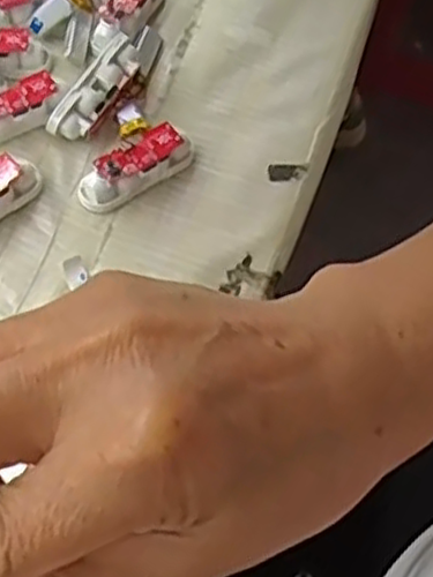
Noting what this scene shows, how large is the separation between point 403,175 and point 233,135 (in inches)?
36.28

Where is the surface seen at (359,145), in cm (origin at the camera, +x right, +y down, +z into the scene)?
(22.3, -22.5, 130.2)

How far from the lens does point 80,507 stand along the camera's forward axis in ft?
0.566

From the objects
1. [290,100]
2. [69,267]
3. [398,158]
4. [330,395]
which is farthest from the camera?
[398,158]

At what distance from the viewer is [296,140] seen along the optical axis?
0.418m

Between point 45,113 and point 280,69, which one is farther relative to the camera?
point 280,69

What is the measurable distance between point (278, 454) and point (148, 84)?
28.1 cm

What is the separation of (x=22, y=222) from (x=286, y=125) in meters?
0.144

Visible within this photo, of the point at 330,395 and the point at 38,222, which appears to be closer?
the point at 330,395

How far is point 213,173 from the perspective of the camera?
16.04 inches

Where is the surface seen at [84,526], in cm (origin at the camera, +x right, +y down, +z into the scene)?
(-2.8, 5.0, 17.4)

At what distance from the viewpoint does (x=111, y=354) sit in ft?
0.586

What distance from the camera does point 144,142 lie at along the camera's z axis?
0.388 m

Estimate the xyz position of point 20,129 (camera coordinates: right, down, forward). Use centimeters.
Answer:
(-9.9, -8.0, 40.4)

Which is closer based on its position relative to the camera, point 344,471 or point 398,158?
point 344,471

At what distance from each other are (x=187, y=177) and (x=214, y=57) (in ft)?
0.263

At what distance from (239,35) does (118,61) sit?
8.1 centimetres

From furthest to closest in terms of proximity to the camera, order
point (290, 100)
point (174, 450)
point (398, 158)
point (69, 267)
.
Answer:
point (398, 158) → point (290, 100) → point (69, 267) → point (174, 450)

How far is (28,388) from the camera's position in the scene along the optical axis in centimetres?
17.8

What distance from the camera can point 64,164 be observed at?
0.400 metres

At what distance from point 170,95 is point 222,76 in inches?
1.26

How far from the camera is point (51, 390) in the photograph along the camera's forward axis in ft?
0.586

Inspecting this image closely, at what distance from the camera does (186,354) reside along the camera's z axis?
0.183m
